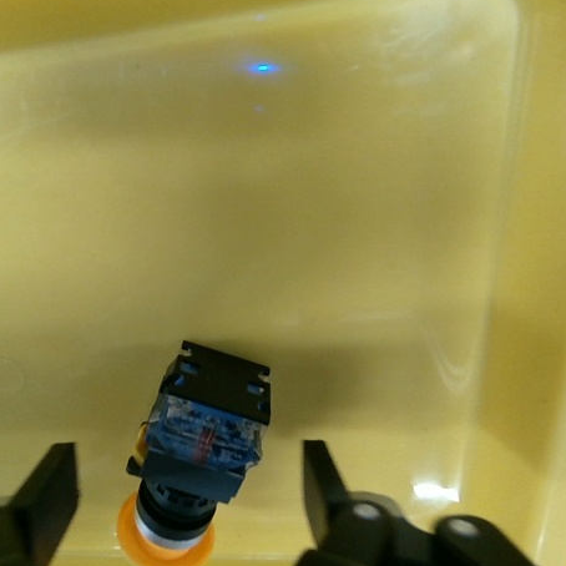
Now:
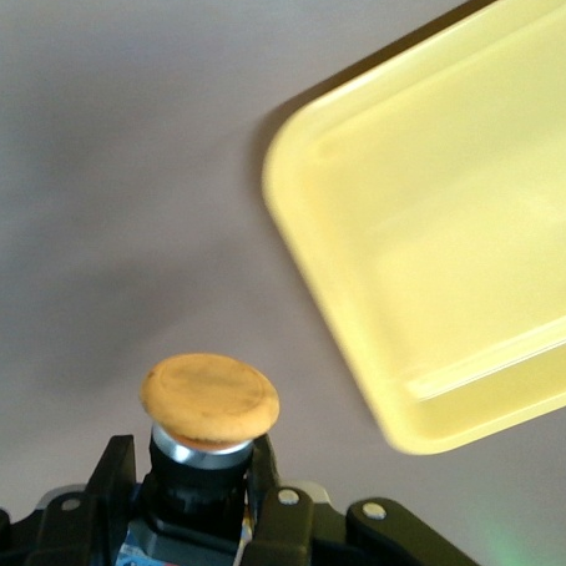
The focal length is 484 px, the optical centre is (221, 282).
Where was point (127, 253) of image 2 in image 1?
out of view
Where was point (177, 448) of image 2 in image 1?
moved
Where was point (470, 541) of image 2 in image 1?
out of view
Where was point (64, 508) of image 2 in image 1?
on the gripper
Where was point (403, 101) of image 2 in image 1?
out of view
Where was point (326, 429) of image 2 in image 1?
out of view
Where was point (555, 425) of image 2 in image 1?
out of view
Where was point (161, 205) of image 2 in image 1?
out of view
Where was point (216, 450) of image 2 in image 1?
moved
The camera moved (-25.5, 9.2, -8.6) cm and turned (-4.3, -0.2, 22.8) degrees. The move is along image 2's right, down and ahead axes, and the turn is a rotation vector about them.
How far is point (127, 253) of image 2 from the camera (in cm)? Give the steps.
In image 1: out of view, so can't triangulate
Depth by eye ≈ 26.4 cm
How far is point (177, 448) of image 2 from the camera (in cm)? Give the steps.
In image 1: it moved, so can't triangulate
Depth by eye ≈ 12.6 cm
